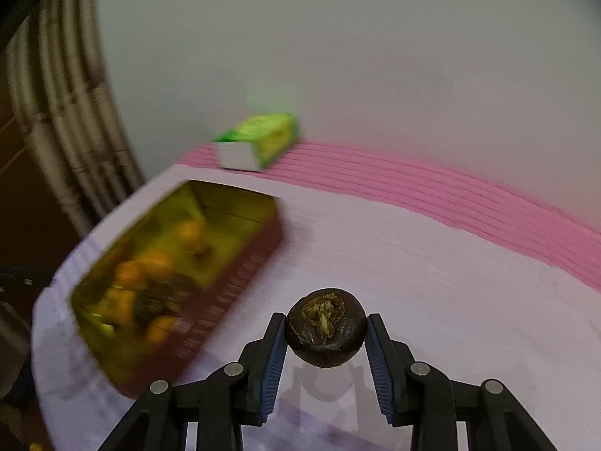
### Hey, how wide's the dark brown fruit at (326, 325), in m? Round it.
0.04

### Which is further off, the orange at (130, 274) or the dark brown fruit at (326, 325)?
orange

